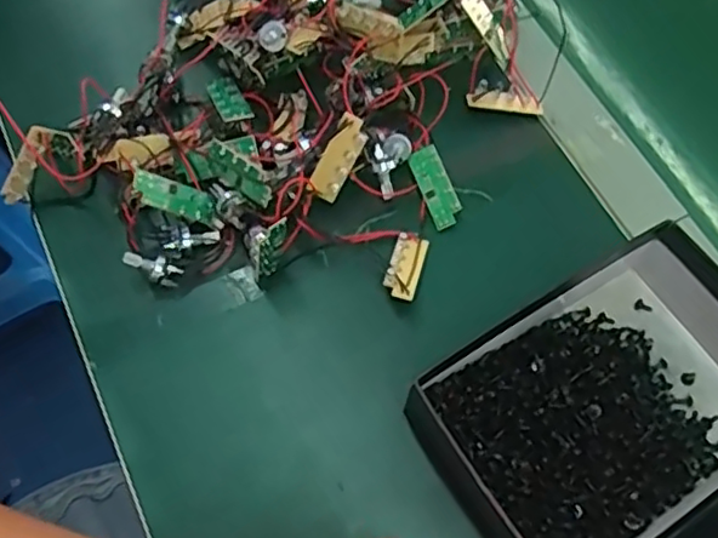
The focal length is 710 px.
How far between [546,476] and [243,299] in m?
0.18

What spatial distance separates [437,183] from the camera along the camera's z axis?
1.329 ft

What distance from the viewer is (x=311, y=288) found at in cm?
38.5

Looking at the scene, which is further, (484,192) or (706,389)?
(484,192)

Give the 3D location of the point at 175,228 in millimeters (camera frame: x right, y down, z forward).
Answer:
(-102, -22, 390)

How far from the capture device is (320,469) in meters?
0.35

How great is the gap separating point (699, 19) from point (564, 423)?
0.58m

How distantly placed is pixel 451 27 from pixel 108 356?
27.3 cm

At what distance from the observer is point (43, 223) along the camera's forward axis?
0.40 m

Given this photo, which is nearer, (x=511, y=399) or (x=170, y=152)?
(x=511, y=399)

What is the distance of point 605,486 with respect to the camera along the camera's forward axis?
33.0 cm

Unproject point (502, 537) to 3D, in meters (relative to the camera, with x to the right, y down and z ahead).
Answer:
(0.066, 0.124, 0.326)

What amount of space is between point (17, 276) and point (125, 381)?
2.369 ft

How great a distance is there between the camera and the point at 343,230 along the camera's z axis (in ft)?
1.30

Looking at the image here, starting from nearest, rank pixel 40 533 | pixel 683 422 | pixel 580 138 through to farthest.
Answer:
pixel 40 533 < pixel 683 422 < pixel 580 138

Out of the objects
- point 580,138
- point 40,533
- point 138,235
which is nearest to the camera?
point 40,533

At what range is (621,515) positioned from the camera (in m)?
0.32

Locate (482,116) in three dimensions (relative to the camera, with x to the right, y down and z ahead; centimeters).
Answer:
(7.5, -9.3, 43.1)

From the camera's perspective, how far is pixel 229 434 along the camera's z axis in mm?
357

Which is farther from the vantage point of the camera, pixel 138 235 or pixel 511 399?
pixel 138 235

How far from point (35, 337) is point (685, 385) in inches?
38.52

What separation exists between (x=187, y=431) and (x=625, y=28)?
2.333ft

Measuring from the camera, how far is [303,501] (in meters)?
0.35
